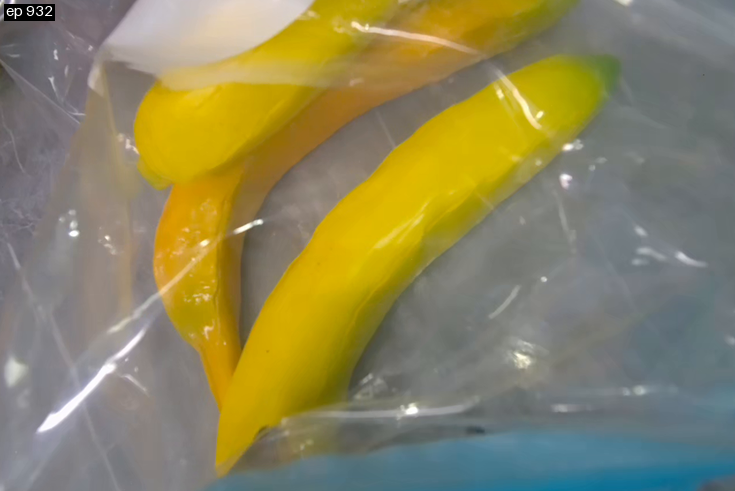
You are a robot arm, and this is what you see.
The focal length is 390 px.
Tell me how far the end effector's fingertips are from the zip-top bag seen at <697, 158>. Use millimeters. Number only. 141
